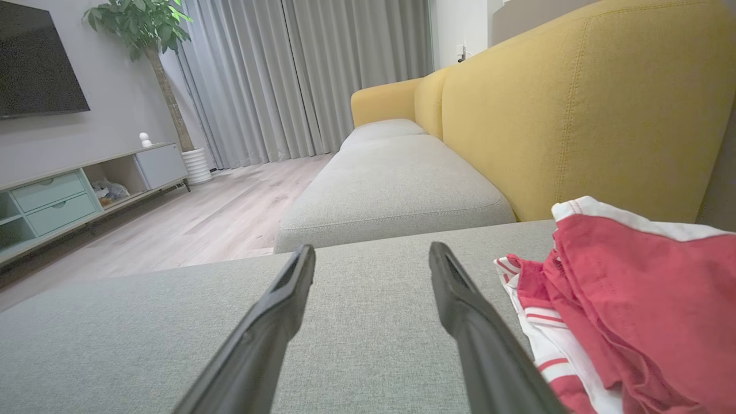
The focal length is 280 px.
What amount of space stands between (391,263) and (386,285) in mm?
50

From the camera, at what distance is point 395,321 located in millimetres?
258

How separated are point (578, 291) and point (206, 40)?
4225mm

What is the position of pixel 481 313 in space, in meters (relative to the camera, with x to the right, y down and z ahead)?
(0.030, 0.022, 0.075)

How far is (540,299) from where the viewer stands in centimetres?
23.9

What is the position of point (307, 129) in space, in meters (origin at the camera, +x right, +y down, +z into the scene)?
(-0.766, -1.267, 3.543)

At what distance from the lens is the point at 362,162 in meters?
1.001

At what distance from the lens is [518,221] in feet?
2.086

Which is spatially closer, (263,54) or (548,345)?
(548,345)

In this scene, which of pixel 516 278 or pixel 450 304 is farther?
pixel 516 278

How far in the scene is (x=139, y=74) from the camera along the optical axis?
268.8cm

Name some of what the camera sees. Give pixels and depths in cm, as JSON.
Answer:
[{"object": "potted plant", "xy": [150, 52], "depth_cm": 262.4}, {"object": "TV cabinet", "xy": [69, 190], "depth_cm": 171.8}, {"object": "garment", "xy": [627, 311], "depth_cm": 15.8}]

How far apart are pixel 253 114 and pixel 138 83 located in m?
1.157

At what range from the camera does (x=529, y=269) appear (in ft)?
0.820

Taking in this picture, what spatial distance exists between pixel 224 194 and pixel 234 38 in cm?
200.7

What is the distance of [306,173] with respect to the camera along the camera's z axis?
8.885 ft

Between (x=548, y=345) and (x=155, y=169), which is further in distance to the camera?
(x=155, y=169)

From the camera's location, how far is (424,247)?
0.392m
